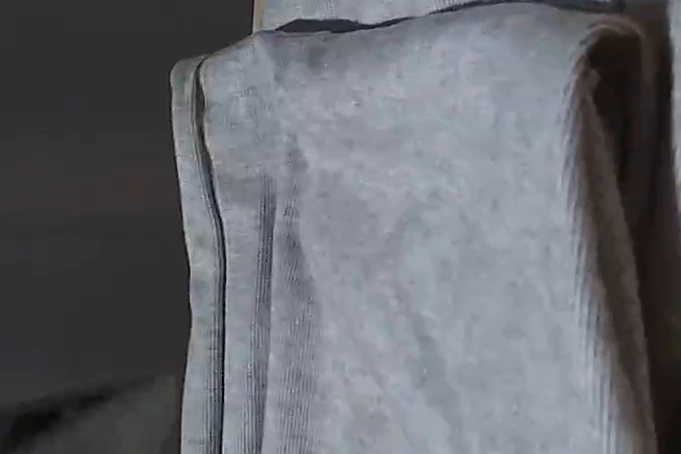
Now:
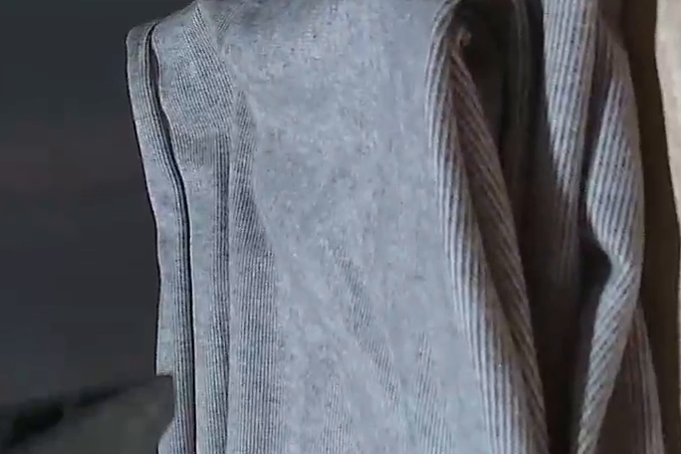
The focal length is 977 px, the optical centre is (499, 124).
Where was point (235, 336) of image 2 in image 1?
[273, 387]
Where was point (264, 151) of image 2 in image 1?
[317, 194]
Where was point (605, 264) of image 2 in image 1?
out of view
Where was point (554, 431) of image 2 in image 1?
out of view
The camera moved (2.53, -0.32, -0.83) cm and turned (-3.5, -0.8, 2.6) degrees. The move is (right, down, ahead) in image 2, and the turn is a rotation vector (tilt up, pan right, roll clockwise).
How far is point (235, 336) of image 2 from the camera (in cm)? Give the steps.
Match in image 1: (273, 387)
Lens distortion: small
Corrected for the turn = (273, 387) rotated by (3.5, 0.8, -2.6) degrees = (301, 333)
Shift in x = 301 - 235 = 66 px
Pixels from centre = 301 - 499 = -198 px
Depth = (focal length * move right - pixels from centre * move ahead) / shift = (977 * 2.53 - (-198) * (-0.83)) / 66 = (2471.81 - 164.34) / 66 = 2307.47 / 66 = 35.0 cm
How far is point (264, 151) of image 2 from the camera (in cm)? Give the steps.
Match in image 1: (317, 194)
Lens distortion: small
Corrected for the turn = (317, 194) rotated by (3.5, 0.8, -2.6) degrees = (334, 142)
Shift in x = 334 - 264 = 70 px
Pixels from centre = 334 - 499 = -165 px
Depth = (focal length * move right - pixels from centre * move ahead) / shift = (977 * 2.53 - (-165) * (-0.83)) / 70 = (2471.81 - 136.95) / 70 = 2334.86 / 70 = 33.4 cm
